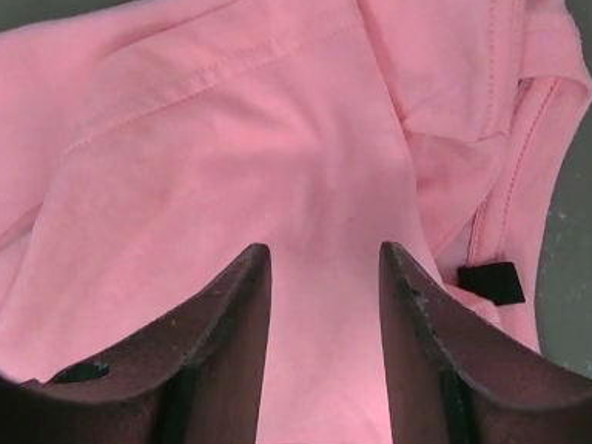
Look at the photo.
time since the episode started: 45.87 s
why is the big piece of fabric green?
it isn't green, the fabric is pink.
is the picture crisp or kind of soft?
it's kind of soft, with the fine details a bit blurry.
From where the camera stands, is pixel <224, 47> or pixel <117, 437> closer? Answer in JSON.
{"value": "pixel <117, 437>"}
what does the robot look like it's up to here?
it seems to be handling a piece of fabric, maybe to fold it or pick it up.
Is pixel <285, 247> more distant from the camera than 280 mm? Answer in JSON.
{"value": false}
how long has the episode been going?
it's been going for 45.87 s.
